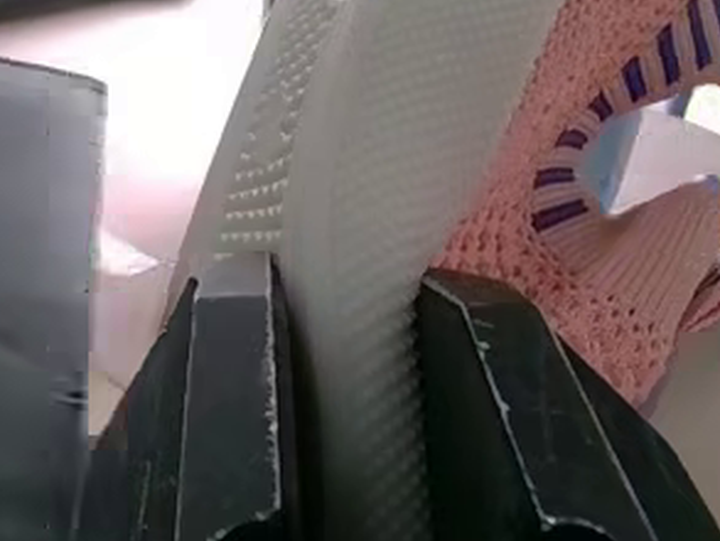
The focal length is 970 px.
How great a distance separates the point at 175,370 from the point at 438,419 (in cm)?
2.3

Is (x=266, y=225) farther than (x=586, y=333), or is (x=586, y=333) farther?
(x=586, y=333)

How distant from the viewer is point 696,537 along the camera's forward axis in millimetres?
66

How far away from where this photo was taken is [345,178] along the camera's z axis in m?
0.09

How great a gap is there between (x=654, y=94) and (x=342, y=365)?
0.270 ft

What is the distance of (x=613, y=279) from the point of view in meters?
0.14

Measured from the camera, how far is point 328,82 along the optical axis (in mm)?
91

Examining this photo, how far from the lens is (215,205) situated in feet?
0.34

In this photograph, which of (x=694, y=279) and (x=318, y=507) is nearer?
(x=318, y=507)

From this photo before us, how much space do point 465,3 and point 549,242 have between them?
4.2 cm

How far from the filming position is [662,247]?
0.15 m

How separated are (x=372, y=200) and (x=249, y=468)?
0.109ft

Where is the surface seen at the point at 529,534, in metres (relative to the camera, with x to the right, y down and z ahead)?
(0.011, 0.017, 0.065)

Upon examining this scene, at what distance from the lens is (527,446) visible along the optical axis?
2.69 inches

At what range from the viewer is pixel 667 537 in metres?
0.07

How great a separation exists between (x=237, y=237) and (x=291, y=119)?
13 mm

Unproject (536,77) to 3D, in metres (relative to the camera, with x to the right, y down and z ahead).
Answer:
(0.021, -0.023, 0.117)

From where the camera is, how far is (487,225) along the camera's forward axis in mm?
108

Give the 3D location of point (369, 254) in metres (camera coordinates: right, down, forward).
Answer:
(0.001, -0.001, 0.088)

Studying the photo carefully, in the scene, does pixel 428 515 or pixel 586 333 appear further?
pixel 586 333
